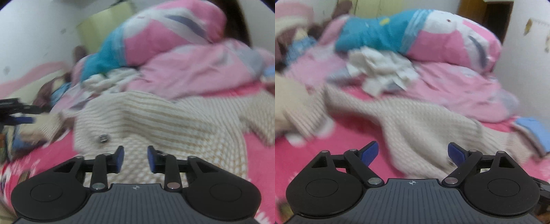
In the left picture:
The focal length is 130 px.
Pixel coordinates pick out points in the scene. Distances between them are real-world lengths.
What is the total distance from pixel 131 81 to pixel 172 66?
211mm

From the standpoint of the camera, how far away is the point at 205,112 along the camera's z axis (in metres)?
0.30

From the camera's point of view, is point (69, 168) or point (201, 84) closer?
point (69, 168)

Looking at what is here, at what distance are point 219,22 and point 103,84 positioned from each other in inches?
29.93

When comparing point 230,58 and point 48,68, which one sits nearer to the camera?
point 230,58

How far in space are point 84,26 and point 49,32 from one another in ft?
2.42

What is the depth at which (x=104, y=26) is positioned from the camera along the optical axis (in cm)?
166.2

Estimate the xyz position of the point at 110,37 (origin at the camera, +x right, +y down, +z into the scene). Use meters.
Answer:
(-0.165, -0.476, 0.635)

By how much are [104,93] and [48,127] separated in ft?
1.15

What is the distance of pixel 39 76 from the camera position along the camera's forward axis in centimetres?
103.6

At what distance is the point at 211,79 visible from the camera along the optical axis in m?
0.40

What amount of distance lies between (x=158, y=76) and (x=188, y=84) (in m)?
0.17

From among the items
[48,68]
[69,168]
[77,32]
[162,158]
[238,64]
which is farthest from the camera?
[77,32]

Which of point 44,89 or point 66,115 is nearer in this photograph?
point 66,115

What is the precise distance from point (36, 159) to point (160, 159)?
1.913 ft

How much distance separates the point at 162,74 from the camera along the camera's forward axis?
558mm

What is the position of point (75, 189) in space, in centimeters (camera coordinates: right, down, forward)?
(-3.1, 3.5, 4.9)

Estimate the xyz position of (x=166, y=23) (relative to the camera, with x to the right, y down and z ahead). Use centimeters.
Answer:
(14.5, -48.1, 50.2)

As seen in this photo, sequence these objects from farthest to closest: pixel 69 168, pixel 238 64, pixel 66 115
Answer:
pixel 66 115 > pixel 238 64 > pixel 69 168

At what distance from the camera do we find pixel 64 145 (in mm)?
432

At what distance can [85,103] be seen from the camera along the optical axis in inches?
27.77

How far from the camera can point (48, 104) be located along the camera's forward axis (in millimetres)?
902

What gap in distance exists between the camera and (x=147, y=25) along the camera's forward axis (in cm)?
53.9
